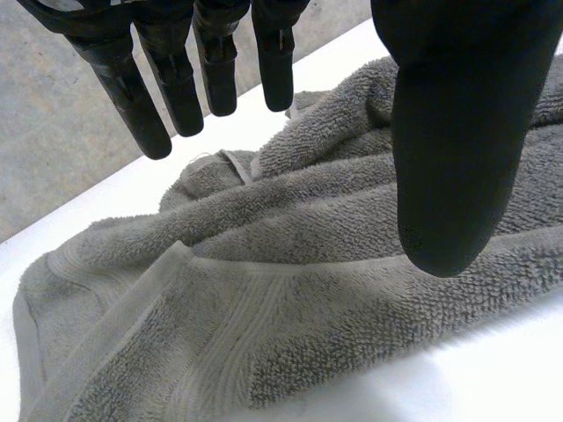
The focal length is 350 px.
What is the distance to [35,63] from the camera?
51.1 centimetres

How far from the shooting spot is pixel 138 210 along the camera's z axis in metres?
0.444

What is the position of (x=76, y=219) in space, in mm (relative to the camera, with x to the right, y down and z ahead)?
(-310, 8, 517)

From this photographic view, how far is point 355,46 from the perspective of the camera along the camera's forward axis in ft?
1.984

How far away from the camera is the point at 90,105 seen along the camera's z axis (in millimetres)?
562

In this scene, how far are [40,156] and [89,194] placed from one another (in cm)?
9.3

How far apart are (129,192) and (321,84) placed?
0.324m

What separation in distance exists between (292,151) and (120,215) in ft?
1.022

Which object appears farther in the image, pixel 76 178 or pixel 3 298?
pixel 76 178

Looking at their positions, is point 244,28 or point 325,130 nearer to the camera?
point 325,130

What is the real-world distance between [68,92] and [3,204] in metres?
0.209

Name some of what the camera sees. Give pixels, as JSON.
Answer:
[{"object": "towel", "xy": [289, 290]}]

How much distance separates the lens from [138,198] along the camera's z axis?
47.6 centimetres

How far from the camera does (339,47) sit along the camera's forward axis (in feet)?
2.108

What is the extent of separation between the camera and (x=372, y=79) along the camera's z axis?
23.8 centimetres

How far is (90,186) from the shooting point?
60.3 cm

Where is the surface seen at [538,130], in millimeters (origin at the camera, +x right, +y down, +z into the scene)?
(148, -48, 197)

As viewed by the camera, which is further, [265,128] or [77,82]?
[77,82]
